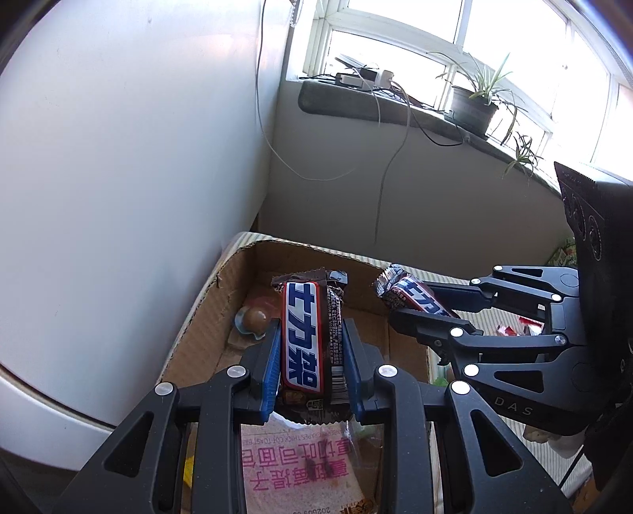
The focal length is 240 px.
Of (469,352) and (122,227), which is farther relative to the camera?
(122,227)

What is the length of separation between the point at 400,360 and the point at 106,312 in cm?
23.5

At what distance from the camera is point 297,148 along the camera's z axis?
54.2cm

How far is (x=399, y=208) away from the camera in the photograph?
61.3 cm

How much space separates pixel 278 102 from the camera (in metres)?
0.469

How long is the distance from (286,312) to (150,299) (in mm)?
144

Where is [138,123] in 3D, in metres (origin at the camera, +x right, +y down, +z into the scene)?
(-0.114, -0.092, 0.110)

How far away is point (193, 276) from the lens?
26.6 centimetres

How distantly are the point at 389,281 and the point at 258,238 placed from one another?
0.675ft

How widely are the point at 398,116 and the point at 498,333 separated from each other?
0.482 m

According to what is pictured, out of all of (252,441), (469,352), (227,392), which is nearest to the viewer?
(227,392)

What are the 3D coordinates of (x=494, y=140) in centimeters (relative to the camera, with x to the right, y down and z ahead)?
(52.0, -34.9, 48.2)

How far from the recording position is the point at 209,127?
0.217 m

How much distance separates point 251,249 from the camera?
0.220 m

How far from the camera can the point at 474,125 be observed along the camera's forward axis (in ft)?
1.511

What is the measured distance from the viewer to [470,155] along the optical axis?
1.585 ft

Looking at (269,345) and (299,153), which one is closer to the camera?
(269,345)
